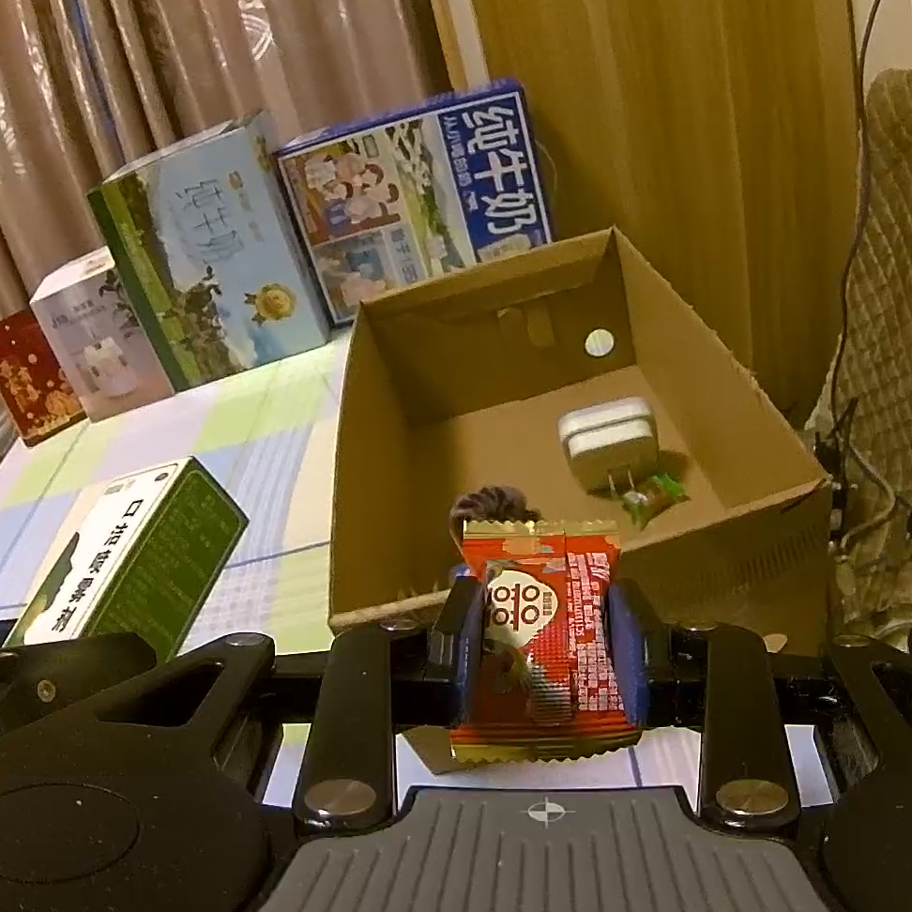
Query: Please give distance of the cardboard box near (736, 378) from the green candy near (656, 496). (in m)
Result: It comes to 0.129 m.
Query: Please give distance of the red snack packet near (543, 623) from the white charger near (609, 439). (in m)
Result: It comes to 0.317 m.
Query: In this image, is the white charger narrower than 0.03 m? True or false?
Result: false
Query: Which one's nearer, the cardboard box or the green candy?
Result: It's the cardboard box.
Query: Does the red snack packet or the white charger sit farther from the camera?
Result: That's the white charger.
